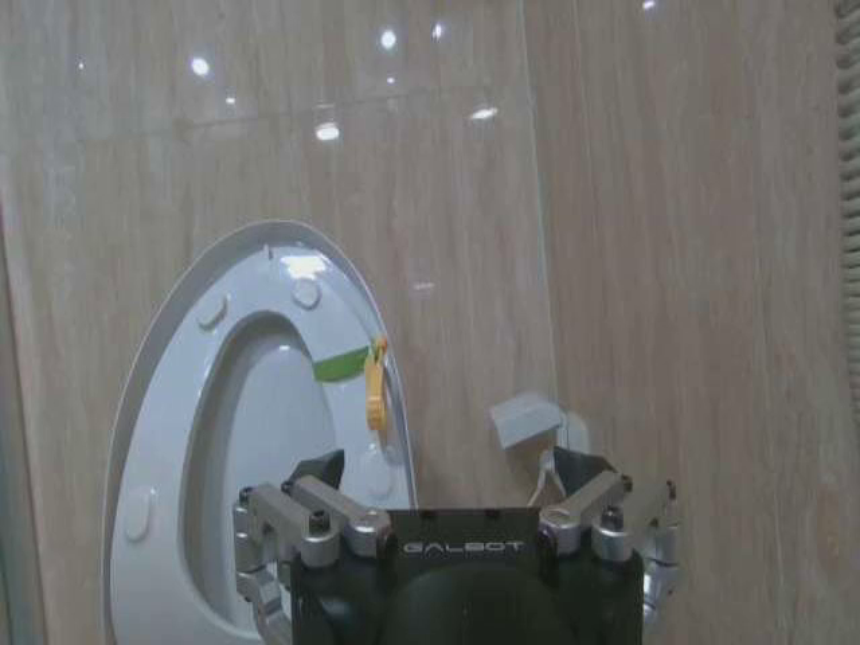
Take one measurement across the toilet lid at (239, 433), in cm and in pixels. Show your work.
True span ≈ 37.1 cm
Endpoints: (114, 433), (407, 433)
Apparent span = 407 - 114 = 293 px
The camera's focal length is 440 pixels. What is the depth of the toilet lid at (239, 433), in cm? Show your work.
Depth = focal length * true span / apparent span = 440 * 37.1 / 293 = 55.7 cm
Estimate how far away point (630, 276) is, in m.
0.644
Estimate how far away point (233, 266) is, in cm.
63.7
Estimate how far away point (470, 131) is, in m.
0.904
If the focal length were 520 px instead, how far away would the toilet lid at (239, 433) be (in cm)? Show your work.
Depth = focal length * true span / apparent span = 520 * 37.1 / 293 = 65.8 cm
